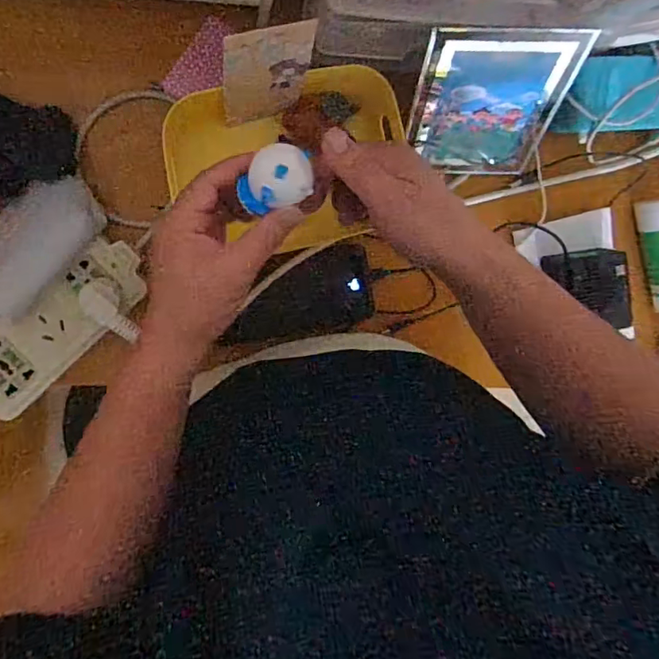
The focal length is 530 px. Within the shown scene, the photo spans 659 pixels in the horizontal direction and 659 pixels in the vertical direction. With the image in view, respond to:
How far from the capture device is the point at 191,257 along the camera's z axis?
1.027 feet

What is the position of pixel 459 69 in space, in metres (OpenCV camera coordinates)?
(0.107, -0.220, 0.410)

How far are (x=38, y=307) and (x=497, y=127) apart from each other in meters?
0.439

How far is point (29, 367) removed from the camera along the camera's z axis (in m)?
0.458

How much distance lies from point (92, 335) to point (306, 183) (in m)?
0.256

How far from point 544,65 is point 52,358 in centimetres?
48.5

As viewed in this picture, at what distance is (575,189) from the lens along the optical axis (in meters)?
0.572

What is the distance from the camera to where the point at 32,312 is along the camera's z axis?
0.445m

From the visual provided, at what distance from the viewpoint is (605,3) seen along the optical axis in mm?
349

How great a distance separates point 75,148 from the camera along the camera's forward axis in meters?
0.446

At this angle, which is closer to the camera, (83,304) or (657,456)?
(657,456)

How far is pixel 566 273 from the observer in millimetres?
534

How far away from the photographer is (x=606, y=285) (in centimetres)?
53.7

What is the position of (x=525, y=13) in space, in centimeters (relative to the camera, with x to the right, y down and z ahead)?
(14.9, -24.4, 37.2)

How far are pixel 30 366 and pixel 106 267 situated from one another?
106 millimetres

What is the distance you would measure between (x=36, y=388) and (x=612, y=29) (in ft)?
1.850

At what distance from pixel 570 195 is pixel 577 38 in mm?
218

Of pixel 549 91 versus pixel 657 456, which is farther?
pixel 549 91

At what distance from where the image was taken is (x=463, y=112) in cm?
44.9

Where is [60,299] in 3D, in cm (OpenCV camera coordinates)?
(-23.7, -3.3, 44.9)
